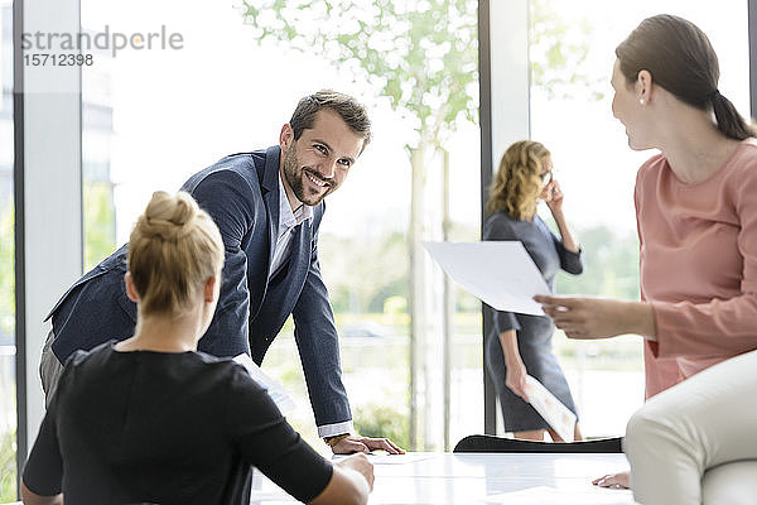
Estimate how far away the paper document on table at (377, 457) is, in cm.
433.4
